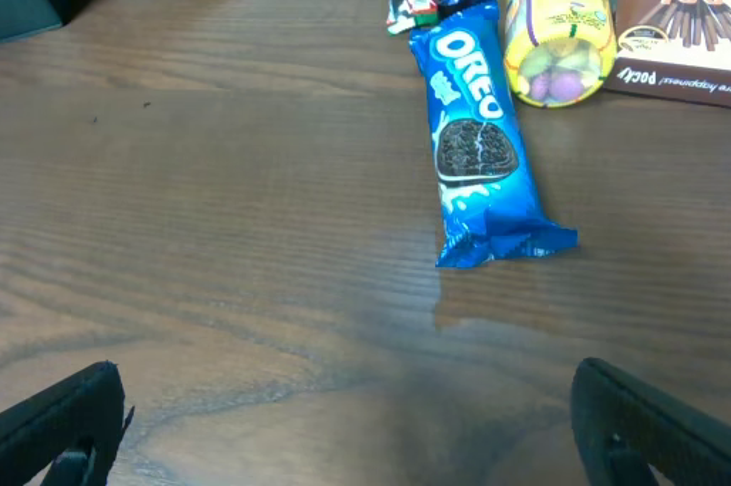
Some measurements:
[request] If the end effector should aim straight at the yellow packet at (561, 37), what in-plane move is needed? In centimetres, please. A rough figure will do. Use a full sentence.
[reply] The end effector points straight at the yellow packet at (561, 37) after shifting 11 centimeters right and 6 centimeters up.
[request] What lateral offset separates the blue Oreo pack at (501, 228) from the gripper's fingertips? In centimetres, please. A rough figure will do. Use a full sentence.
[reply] The sideways correction needed to align the end effector with the blue Oreo pack at (501, 228) is 7 centimeters right.
